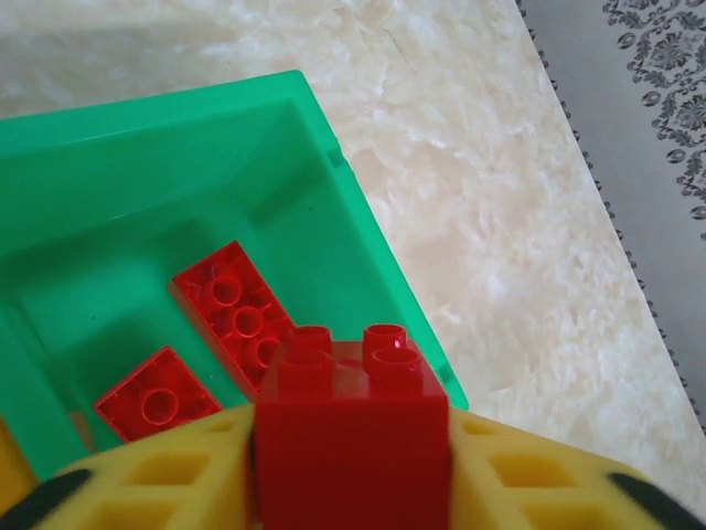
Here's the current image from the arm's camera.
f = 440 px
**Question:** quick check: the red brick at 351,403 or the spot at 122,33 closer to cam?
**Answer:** The red brick at 351,403, I think.

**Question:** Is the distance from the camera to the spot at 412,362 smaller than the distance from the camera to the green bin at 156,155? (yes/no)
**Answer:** Yes.

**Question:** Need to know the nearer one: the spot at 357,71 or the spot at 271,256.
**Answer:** Looks like the spot at 271,256.

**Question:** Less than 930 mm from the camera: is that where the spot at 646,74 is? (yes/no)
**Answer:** Yes.

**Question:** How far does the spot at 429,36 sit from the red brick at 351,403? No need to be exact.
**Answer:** 327 mm

